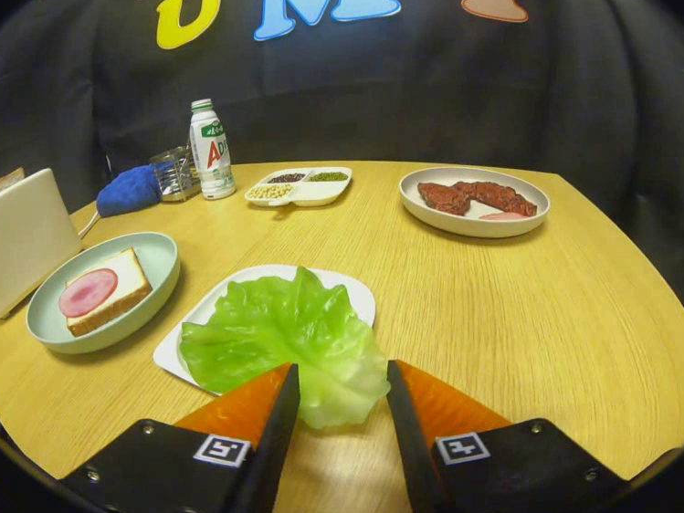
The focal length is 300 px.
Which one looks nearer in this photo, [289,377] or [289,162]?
[289,377]

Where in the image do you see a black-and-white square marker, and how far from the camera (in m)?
(221, 451), 0.063 m

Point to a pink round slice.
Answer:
(88,292)

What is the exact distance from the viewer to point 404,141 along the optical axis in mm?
602

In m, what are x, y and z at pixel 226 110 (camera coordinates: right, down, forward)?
(-0.304, -0.431, 0.650)

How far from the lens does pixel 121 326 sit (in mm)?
185

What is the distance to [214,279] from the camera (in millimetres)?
291

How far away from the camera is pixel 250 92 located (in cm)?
60.5

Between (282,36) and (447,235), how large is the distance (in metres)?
0.635

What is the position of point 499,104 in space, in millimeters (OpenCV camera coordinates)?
(334, -371, 496)

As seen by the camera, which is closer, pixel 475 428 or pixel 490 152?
pixel 475 428

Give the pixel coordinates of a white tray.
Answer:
(352, 287)

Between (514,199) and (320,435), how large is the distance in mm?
386

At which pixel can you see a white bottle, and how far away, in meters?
(211, 151), 0.455 meters

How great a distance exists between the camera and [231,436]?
78mm

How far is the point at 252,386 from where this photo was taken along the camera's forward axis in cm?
11.8

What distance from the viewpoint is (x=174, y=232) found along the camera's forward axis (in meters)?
0.408

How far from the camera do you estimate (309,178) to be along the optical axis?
1.714ft

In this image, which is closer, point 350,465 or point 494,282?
point 350,465

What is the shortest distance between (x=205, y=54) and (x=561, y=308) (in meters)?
0.951

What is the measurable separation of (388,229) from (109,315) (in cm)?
32.0

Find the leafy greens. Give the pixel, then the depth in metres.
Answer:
[284,339], 0.159 metres

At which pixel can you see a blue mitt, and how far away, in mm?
(128, 190), 486 mm
